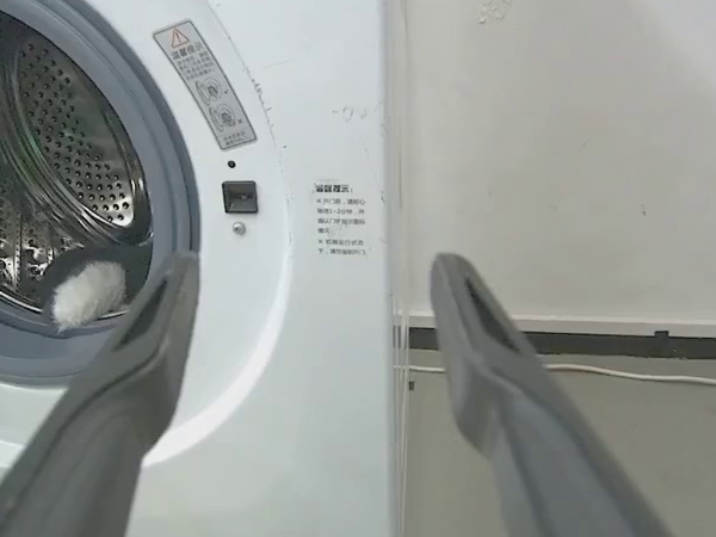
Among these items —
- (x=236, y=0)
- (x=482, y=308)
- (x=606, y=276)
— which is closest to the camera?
(x=482, y=308)

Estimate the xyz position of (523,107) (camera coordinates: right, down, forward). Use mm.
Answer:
(233, -229, 845)

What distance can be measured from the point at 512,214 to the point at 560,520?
34.49 inches

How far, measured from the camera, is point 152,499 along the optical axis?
487 millimetres

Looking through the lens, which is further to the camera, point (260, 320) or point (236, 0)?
point (260, 320)

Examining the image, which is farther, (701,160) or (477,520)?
(701,160)

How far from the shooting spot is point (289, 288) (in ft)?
1.24

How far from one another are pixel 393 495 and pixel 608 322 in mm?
634

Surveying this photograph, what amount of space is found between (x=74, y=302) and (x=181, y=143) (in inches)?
9.70

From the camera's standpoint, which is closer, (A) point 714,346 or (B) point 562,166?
(B) point 562,166

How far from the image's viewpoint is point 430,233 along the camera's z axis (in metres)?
0.95

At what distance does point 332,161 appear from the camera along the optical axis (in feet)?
1.11

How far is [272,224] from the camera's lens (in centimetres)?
38.0

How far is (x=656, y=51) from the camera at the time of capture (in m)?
0.79

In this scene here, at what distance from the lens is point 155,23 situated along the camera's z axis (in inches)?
13.02

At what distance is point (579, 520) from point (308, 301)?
12.48 inches

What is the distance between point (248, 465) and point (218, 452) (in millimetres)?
25

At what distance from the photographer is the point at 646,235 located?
90.1 cm

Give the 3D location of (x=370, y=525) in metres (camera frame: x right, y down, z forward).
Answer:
(0.009, 0.200, 0.469)

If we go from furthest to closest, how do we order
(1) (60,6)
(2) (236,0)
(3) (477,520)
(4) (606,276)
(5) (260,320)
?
(4) (606,276) → (3) (477,520) → (5) (260,320) → (1) (60,6) → (2) (236,0)

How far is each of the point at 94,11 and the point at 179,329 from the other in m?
0.32

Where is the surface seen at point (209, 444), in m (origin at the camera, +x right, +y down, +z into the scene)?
(-0.115, 0.135, 0.449)

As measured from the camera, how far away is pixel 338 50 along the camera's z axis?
311mm
